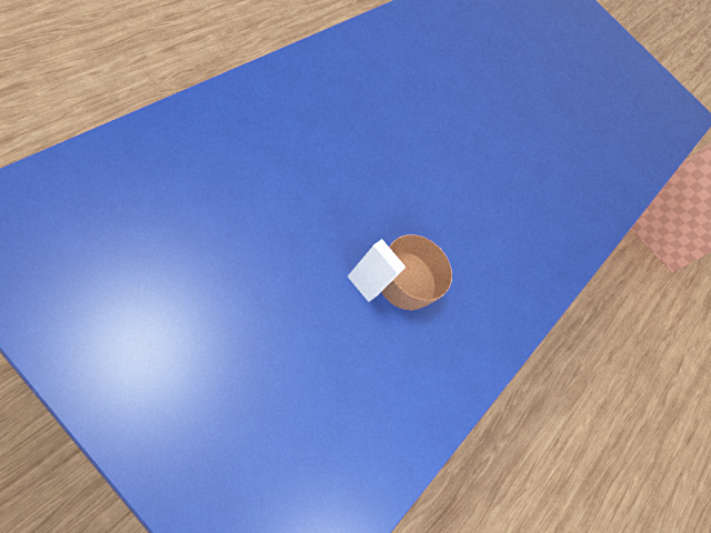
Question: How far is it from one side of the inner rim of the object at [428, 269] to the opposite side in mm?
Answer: 131

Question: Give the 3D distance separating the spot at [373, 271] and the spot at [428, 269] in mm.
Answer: 173

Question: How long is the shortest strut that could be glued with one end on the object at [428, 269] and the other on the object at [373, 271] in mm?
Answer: 8

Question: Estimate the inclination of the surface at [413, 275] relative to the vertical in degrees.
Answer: 90

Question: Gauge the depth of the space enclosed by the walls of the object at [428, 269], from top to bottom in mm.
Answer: 55

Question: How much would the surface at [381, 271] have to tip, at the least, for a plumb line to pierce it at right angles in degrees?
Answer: 90

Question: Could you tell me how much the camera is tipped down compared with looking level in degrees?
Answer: 55

